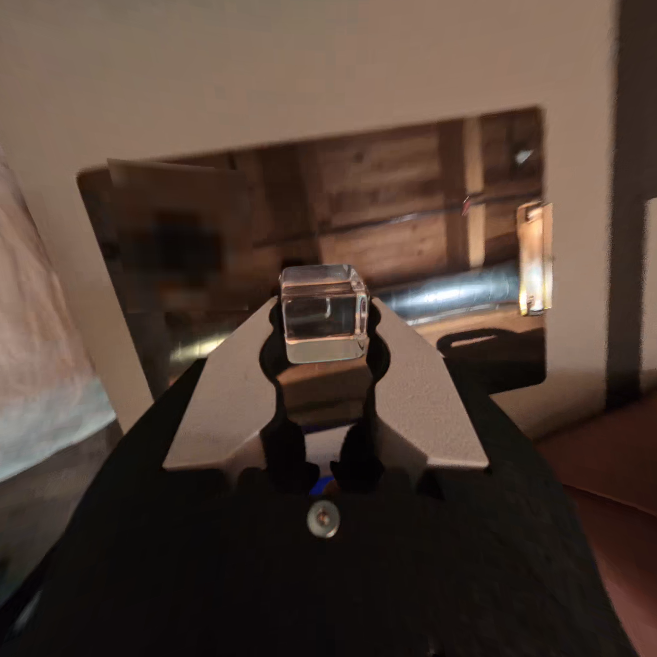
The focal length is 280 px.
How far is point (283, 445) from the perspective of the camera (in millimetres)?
301

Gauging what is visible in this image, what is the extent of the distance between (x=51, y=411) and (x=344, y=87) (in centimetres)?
41.0

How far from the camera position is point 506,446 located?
6.6 centimetres

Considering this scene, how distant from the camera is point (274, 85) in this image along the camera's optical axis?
0.24 meters

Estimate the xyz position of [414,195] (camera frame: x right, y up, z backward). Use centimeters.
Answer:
(8.5, 13.1, -27.1)

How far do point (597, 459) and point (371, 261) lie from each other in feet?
1.01

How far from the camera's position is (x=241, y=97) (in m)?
0.24

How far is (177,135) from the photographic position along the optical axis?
23.8 cm

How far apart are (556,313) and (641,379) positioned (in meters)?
0.16

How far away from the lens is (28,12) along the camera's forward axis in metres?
0.21

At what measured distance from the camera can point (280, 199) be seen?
258 millimetres

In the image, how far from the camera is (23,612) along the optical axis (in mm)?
658

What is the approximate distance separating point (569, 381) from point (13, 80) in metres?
0.62

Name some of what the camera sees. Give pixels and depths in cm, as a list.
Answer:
- pale table (320, 71): 24.2 cm

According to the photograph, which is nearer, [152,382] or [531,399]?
[152,382]

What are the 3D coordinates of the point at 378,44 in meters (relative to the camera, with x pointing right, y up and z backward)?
(0.044, 0.251, -0.243)

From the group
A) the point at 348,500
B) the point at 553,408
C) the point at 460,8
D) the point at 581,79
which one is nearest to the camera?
the point at 348,500

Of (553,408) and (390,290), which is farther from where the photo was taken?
(553,408)
